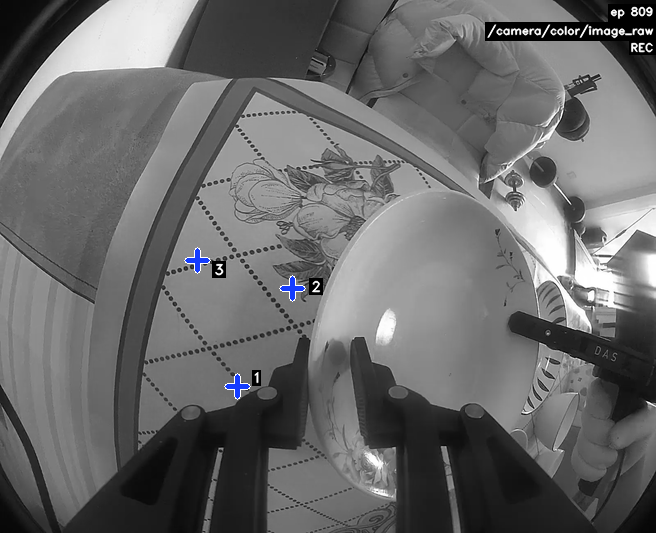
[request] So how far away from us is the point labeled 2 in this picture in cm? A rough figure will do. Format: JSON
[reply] {"answer_cm": 17}
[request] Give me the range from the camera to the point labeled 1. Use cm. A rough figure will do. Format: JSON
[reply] {"answer_cm": 15}
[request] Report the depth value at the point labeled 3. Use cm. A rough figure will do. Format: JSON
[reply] {"answer_cm": 15}
